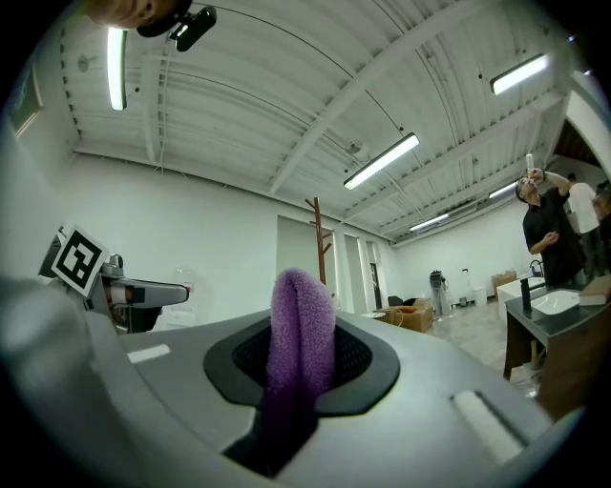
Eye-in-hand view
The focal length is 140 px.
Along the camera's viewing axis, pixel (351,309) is 267.8 centimetres out.
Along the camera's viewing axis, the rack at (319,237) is 86.4 centimetres out.
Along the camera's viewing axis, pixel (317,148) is 172.7 centimetres out.
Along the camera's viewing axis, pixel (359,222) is 359.0 centimetres out.
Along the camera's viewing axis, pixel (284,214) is 257.4 centimetres out.
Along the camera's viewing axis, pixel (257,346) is 6.5 centimetres out.
